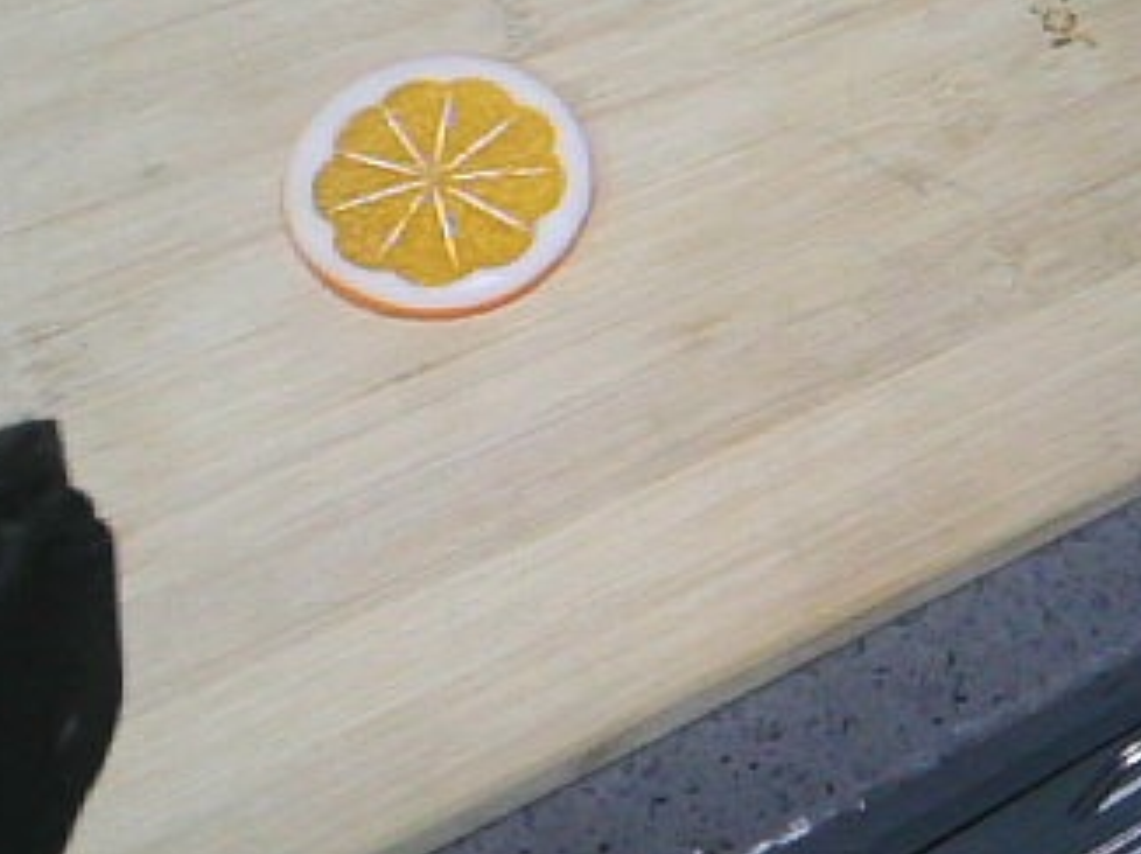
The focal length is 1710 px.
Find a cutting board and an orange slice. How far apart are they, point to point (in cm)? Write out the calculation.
Cutting board: pixel (950, 257), depth ≈ 32.6 cm
Orange slice: pixel (435, 180), depth ≈ 32.3 cm
Offset in the image plane ≈ 9.8 cm
Depth offset = 32.6 − 32.3 = 0.3 cm
Straight-line distance = √(offset in the image plane² + depth offset²) = √(9.8² + 0.3²) = 9.8 cm
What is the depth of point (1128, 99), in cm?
34.9
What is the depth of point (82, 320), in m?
0.30
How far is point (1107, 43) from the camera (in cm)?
35.7
